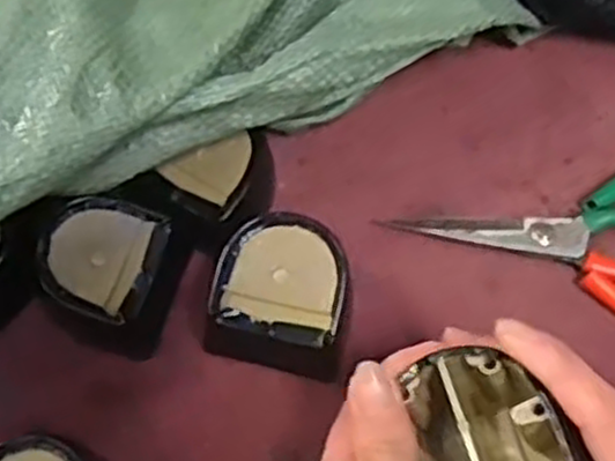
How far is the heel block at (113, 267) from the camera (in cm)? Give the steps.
Endpoints: (104, 197), (105, 348)
True size ≈ 7.0 cm
Apparent size = √((105 − 104)² + (348 − 197)²) = 151 px
Focal length ≈ 860 px
Depth = focal length × true size ÷ apparent size = 860 × 7.0 ÷ 151 = 39.9 cm
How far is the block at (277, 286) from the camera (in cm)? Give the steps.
Endpoints: (283, 212), (284, 371)
True size ≈ 7.3 cm
Apparent size = √((284 − 283)² + (371 − 212)²) = 159 px
Depth = focal length × true size ÷ apparent size = 860 × 7.3 ÷ 159 = 39.5 cm
